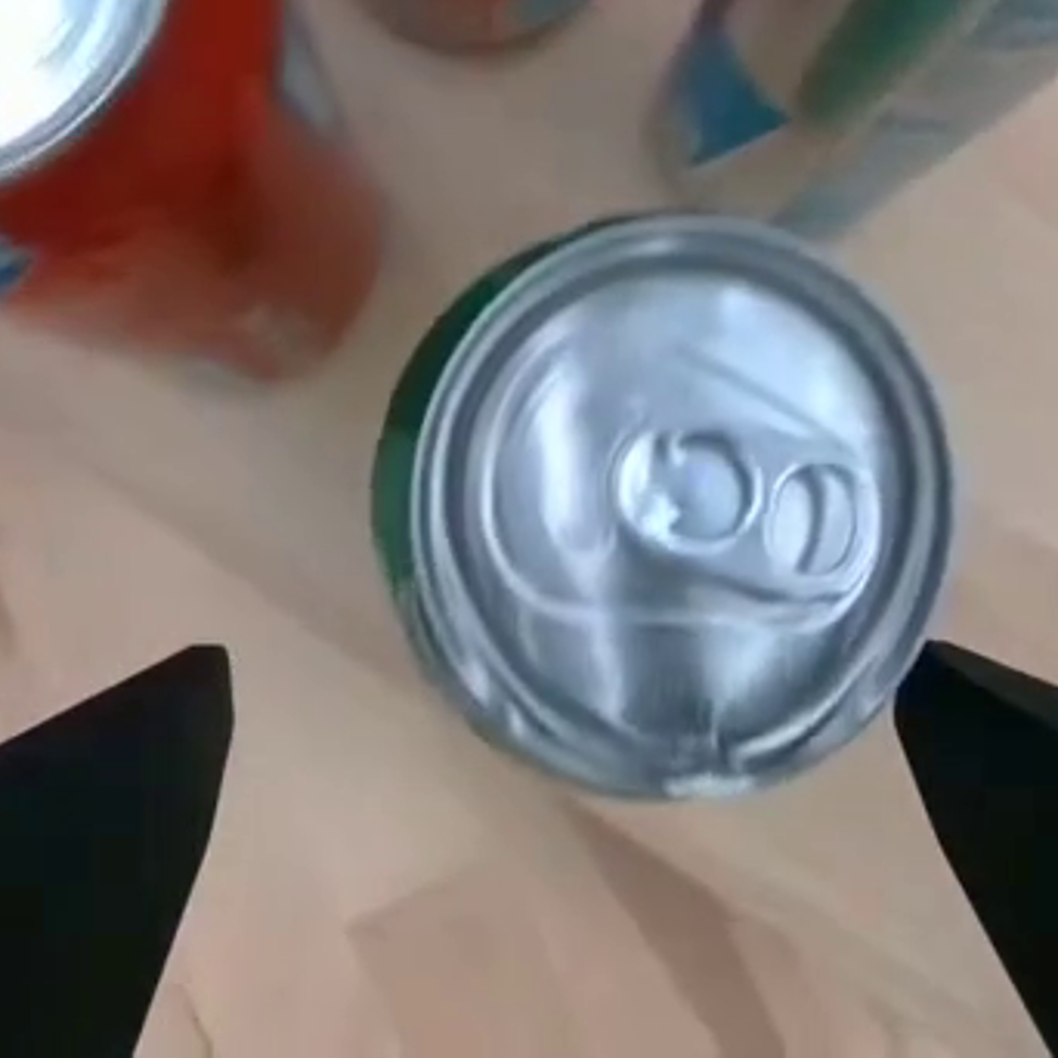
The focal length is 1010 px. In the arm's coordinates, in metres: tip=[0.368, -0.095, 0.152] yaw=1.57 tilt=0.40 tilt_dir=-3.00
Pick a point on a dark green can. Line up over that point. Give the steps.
Dark green can: pixel (675, 502)
Where the gripper would land: (585, 677)
Error right in the picture ≈ 0.009 m
Error up in the picture ≈ 0.019 m
Picture right, in the arm's axes = (cos(yaw), sin(yaw)) = (cos(1.57), sin(1.57)) = (0.001, 1.000)
Picture up, in the arm's axes = (-sin(yaw), cos(yaw)) = (-1.000, 0.001)
Move = error right · picture right + error up · picture up = 0.009 · (0.001, 1.000) + 0.019 · (-1.000, 0.001) = (-0.019, 0.009) m
Goal = tip + move = (0.368, -0.095) + (-0.019, 0.009) = (0.349, -0.086) m
Distance to move = √((-0.019)² + 0.009²) = 0.021 m
Lined up before moving (within 0.02 m)? 0.021 ≥ 0.02, so no
